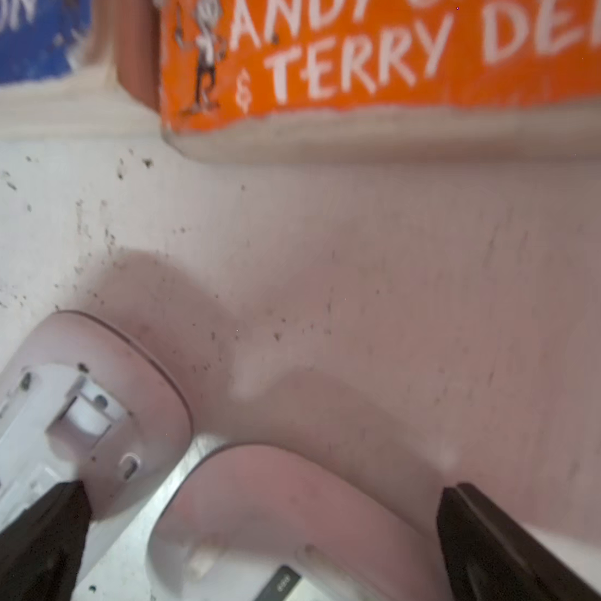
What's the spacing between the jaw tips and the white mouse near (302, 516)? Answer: 1.0cm, roughly.
